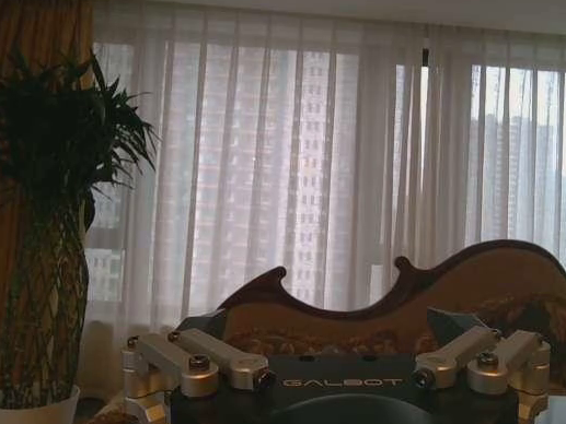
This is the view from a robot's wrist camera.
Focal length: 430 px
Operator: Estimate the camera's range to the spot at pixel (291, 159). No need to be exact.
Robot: ~2.6 metres
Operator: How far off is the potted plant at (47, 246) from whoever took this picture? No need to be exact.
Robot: ~1.8 metres
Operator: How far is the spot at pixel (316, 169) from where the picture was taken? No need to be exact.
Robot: ~2.6 metres
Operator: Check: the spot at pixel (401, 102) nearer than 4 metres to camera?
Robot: yep
